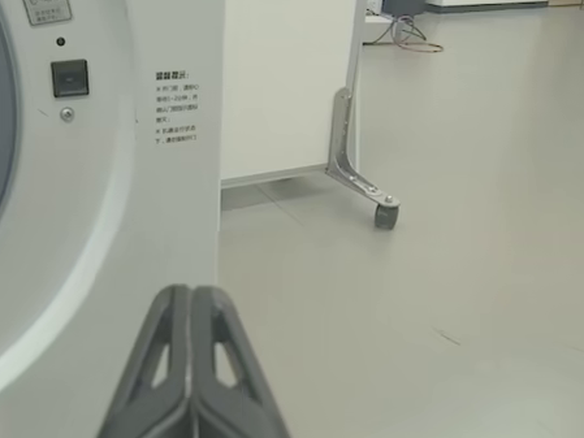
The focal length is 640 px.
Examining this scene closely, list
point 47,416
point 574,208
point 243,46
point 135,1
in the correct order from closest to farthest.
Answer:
point 135,1 < point 47,416 < point 243,46 < point 574,208

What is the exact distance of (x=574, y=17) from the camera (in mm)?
3544

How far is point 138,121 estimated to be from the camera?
0.38 m

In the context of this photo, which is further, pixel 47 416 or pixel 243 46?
pixel 243 46

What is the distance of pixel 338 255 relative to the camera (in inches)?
44.94

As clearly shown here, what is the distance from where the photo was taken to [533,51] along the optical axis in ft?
8.99

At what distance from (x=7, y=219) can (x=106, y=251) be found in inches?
2.65

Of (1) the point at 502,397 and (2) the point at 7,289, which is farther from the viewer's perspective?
(1) the point at 502,397

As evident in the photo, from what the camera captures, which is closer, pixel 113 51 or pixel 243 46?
pixel 113 51

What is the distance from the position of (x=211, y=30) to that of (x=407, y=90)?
1.79m

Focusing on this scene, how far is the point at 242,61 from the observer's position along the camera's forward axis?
113.3 centimetres

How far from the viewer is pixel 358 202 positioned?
1344mm

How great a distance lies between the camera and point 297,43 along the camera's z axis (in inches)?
46.54

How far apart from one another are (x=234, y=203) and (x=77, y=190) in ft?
2.89

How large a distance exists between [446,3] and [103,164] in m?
3.23

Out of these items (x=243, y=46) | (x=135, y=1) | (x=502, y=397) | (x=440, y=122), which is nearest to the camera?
(x=135, y=1)

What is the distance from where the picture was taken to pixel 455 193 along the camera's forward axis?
1425mm

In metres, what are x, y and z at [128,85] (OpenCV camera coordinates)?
(-0.099, -0.081, 0.378)

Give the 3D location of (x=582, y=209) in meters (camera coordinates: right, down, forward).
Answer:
(0.579, -0.017, 1.409)

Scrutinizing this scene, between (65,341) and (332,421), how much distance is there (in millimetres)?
448

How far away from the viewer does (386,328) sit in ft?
3.17

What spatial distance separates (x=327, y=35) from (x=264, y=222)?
36.4 cm

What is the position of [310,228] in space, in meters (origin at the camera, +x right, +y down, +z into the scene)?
(0.029, 0.018, 1.220)
